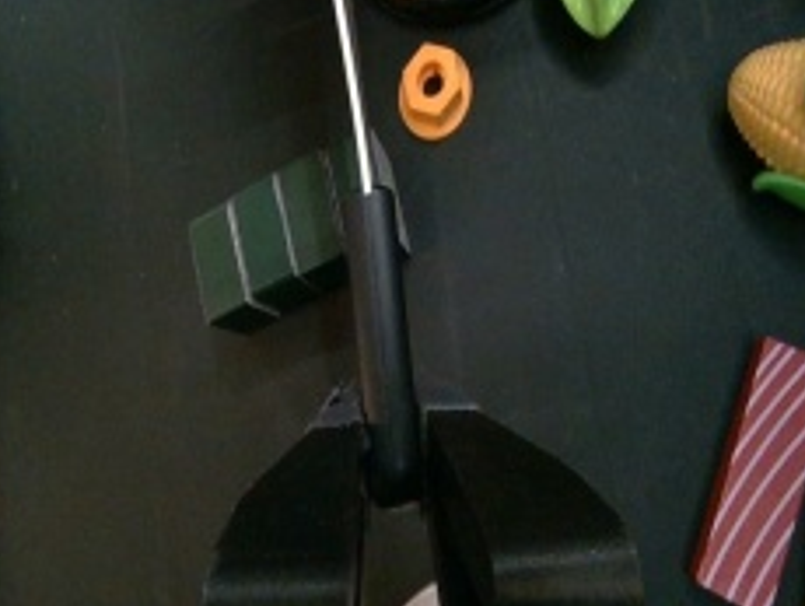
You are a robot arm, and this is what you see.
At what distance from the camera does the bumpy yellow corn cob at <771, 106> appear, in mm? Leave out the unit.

193

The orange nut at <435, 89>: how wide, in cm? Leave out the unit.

3.1

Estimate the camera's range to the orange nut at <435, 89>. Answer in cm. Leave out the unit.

25.0

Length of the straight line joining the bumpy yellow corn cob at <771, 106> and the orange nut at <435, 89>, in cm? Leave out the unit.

12.8

